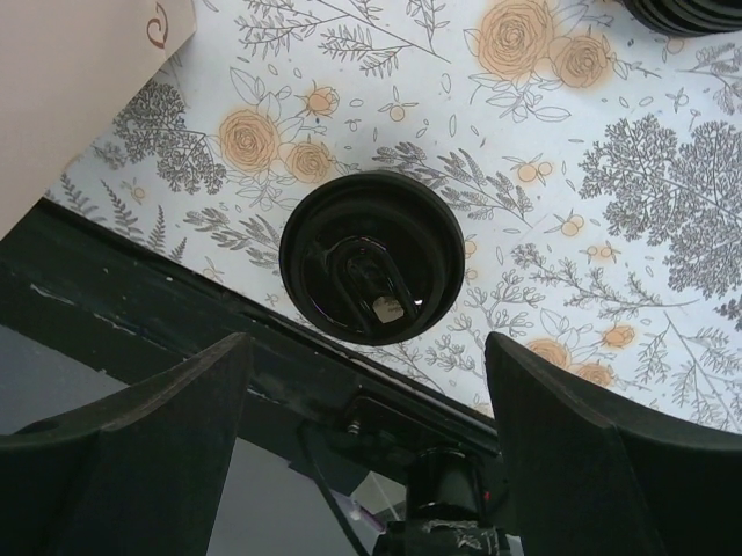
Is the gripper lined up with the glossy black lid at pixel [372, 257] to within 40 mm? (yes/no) yes
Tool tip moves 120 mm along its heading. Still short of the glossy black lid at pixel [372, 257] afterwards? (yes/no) no
